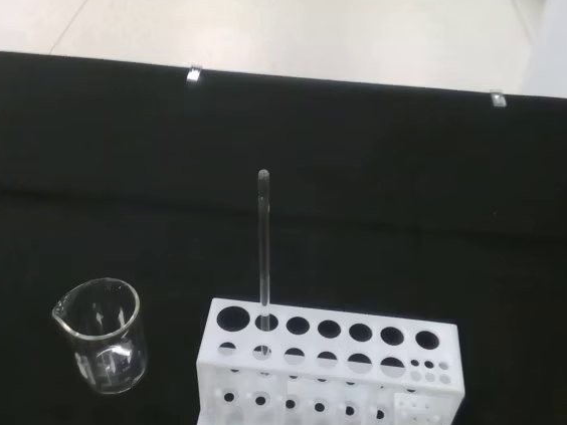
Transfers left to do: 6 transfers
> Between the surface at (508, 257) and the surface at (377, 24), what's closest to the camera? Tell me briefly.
I'd say the surface at (508, 257).
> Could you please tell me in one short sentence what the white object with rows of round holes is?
It is a test tube rack.
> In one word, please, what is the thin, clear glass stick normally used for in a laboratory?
Stirring
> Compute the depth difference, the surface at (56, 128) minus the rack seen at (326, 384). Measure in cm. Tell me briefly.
By about 36.9 centimetres.
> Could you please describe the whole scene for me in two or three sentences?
A white test tube rack stands on a black-covered surface, with a clear glass rod upright in one of its holes. To the left of the rack is a small, empty clear glass beaker. Two small clips are visible along the far edge of the black covering, with a pale surface beyond it.
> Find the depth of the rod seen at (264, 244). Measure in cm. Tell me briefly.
50.9 centimetres or so.
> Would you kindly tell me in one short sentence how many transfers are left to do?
There are 6 transfers left to do.
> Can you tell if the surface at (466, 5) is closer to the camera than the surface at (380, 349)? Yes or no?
no
